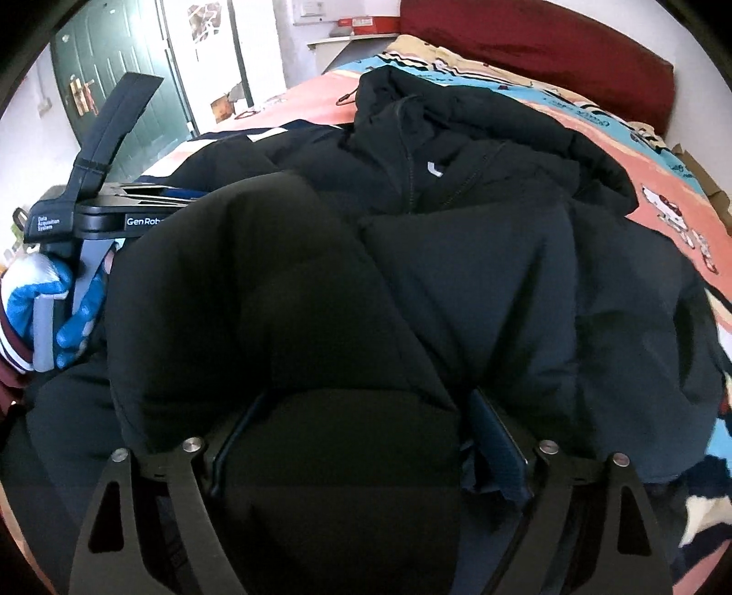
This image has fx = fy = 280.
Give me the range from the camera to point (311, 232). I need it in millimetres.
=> 107 millimetres
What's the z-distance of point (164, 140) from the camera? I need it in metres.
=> 1.210 metres
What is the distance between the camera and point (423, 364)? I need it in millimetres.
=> 96 millimetres
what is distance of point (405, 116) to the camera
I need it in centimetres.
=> 22.3 centimetres
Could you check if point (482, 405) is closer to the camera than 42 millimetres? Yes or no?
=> no
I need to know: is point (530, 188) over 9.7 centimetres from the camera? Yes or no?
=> yes
